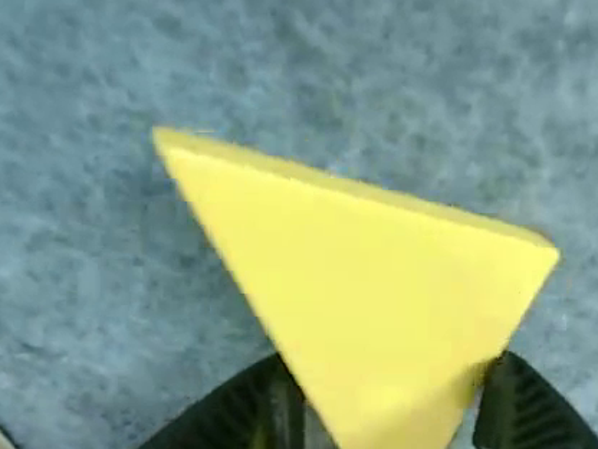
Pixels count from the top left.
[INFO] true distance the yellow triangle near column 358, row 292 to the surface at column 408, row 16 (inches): 1.7
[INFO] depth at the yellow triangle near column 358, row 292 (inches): 3.9
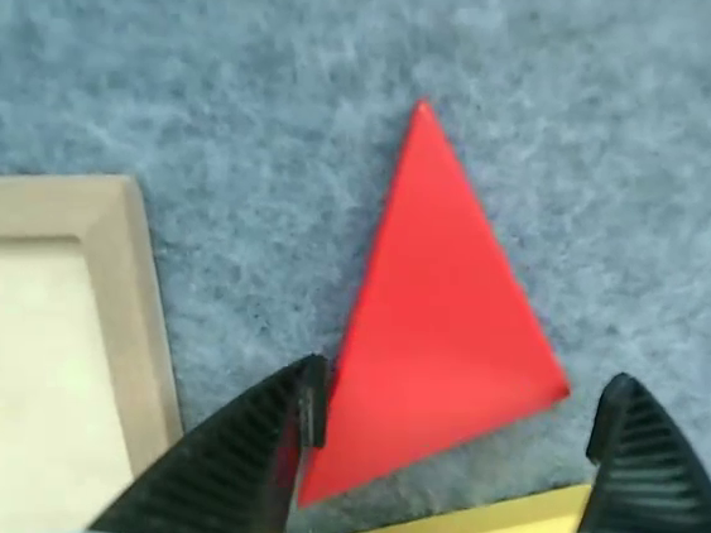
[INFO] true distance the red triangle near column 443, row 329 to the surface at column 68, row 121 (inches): 3.3
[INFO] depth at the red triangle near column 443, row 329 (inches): 4.6
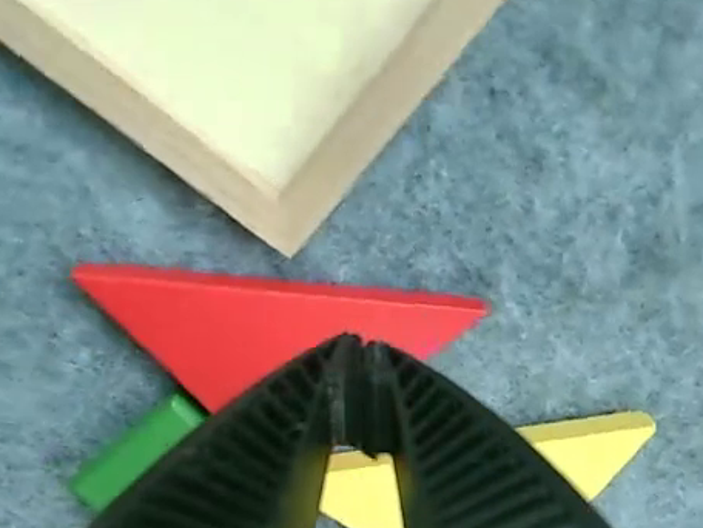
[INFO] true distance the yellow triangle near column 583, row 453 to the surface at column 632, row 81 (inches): 3.6
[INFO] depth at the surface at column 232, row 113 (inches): 6.1
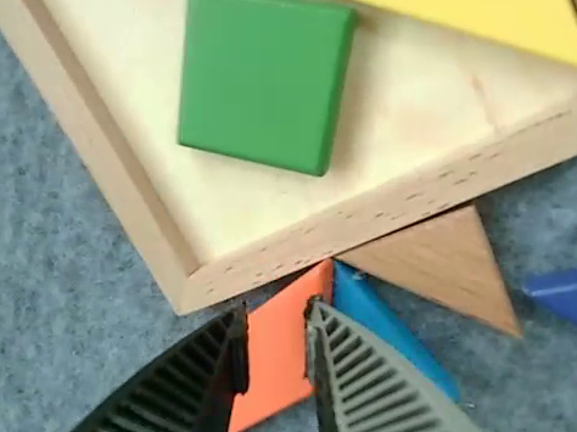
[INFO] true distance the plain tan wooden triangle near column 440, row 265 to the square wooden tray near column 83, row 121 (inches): 3.6
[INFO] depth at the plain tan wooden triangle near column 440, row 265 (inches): 4.9
